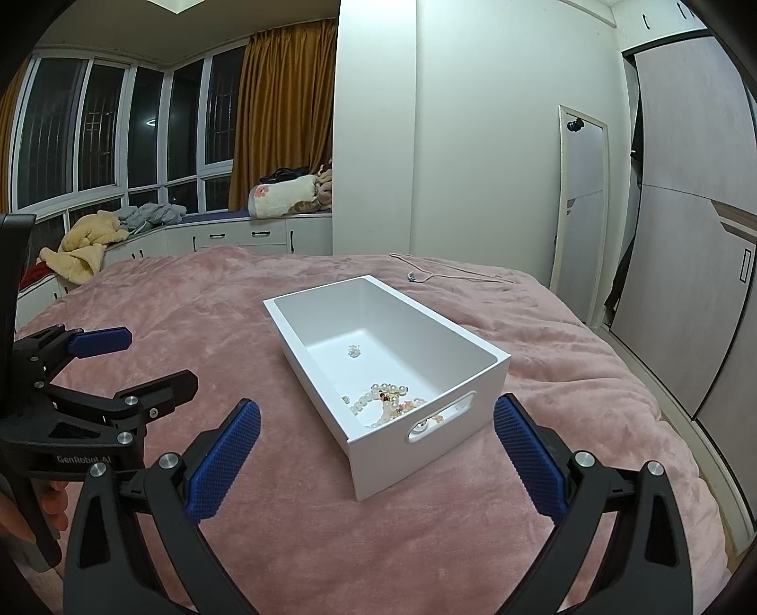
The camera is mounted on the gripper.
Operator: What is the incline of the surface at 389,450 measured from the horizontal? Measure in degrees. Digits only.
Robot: 88
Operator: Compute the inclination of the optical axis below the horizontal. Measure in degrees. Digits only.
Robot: 25
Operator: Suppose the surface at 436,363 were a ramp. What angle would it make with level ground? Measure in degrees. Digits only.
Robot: 86
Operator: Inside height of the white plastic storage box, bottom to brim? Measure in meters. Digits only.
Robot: 0.10
